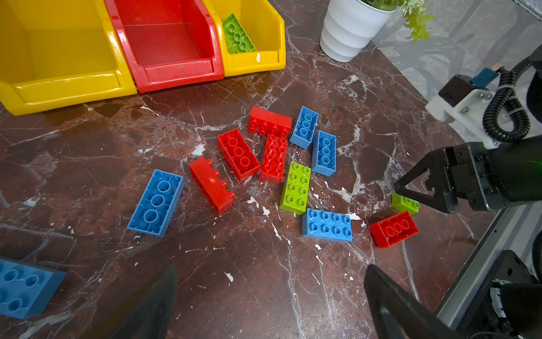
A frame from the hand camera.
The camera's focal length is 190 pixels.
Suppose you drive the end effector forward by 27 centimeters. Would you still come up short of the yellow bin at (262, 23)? yep
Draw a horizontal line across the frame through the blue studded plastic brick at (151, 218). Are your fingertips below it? yep
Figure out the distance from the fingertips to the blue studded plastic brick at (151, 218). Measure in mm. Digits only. 169
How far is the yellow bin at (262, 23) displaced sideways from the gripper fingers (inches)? 0.5 to the left
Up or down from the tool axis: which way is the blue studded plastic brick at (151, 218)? down
